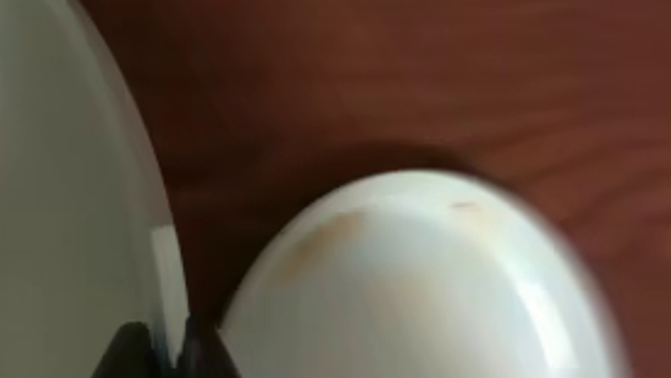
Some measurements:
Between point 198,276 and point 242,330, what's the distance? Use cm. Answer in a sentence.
It comes to 2.4 cm.
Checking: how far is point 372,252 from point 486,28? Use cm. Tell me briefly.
Looks like 12.2 cm.
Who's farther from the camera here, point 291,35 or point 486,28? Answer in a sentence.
The more distant is point 486,28.
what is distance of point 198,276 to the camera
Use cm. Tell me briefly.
Close to 28.2 cm.
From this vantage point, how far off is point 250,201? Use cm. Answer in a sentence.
The depth is 29.7 cm.
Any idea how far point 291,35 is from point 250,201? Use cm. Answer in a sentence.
My estimate is 6.9 cm.
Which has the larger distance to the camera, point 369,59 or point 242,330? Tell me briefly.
Looks like point 369,59.
